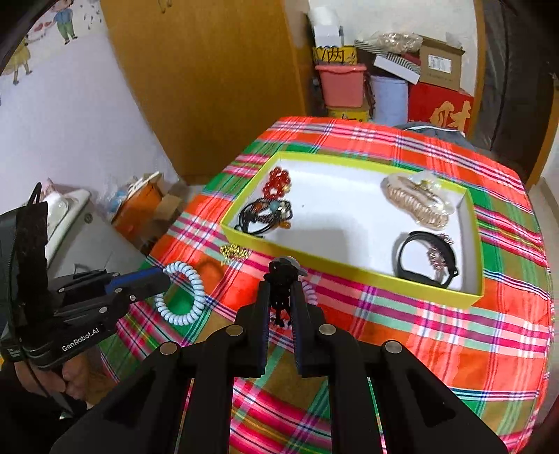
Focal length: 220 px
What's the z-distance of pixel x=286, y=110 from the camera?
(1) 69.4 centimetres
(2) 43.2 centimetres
(1)
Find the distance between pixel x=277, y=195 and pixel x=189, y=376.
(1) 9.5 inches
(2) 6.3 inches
(1)
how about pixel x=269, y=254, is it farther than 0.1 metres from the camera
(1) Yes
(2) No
(1)
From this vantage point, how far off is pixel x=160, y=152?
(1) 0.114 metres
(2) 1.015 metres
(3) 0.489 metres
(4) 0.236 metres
(2)
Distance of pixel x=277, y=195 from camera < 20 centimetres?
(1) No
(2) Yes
(1)
